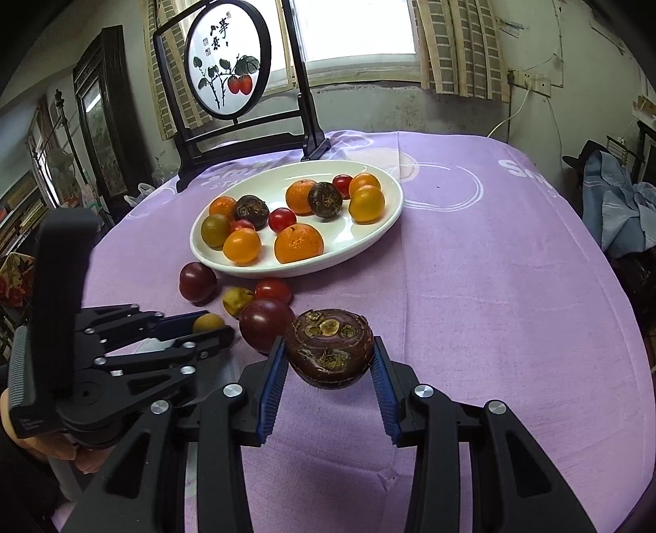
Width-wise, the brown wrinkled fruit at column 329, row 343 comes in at 3.9cm.
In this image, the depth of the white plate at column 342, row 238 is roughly 26.0cm.
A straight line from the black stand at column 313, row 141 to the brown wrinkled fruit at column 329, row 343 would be 44.7cm long.
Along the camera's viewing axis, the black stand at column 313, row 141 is 44.1cm out.
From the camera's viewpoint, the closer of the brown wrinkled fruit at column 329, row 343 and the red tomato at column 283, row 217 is the brown wrinkled fruit.
